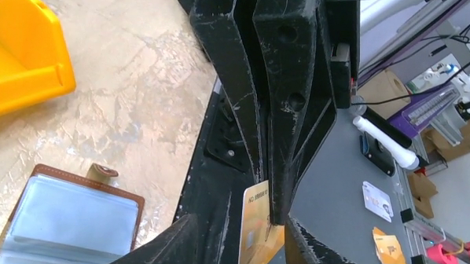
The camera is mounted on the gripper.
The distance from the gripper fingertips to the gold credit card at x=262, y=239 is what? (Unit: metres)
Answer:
0.03m
